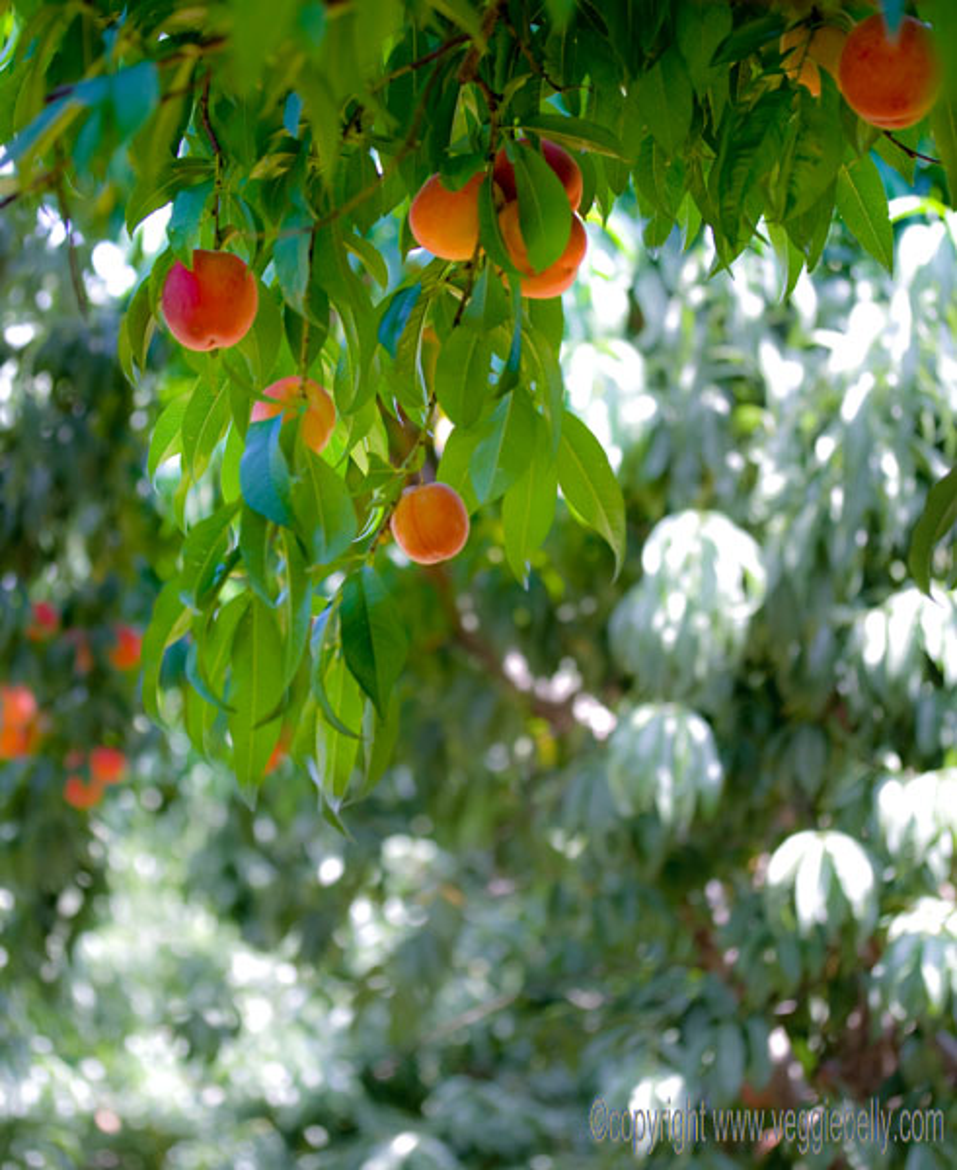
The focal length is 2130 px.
Question: In the real world, how long is the green leaf located at column 254, row 691 (centimeters)? Format: JSON
Answer: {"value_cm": 12}

Question: The green leaf located at column 254, row 691 less wide than 2.1 centimeters? Format: JSON
Answer: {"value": false}

Question: Can you estimate how wide the ripe peach located at column 889, row 73 actually is (centimeters)? Format: JSON
Answer: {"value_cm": 6}

Question: Please determine how far apart the ripe peach located at column 889, row 73 and the thin twig located at column 215, row 155 are. Measure in centimeters. Format: JSON
Answer: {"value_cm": 45}

Question: the peach cluster located at column 462, row 221 how wide
Measure in centimeters. Format: JSON
Answer: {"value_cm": 12}

